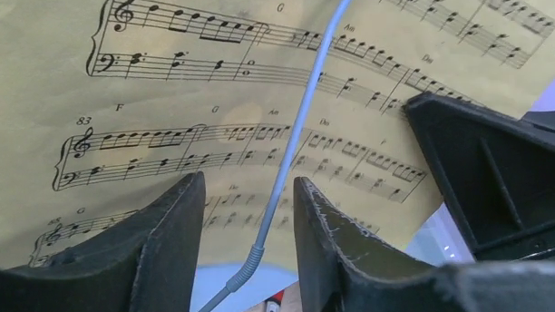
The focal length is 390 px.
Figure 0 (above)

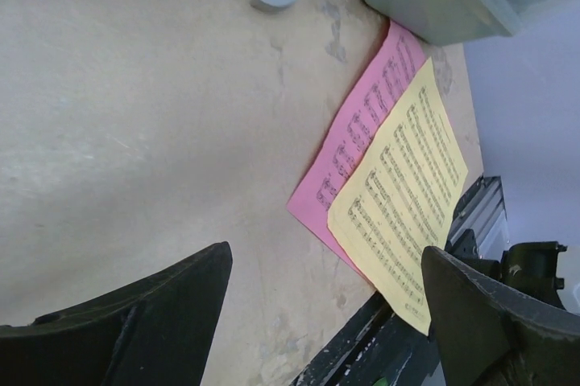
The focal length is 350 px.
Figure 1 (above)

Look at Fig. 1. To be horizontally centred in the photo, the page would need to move left.
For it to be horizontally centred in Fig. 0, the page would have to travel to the right.
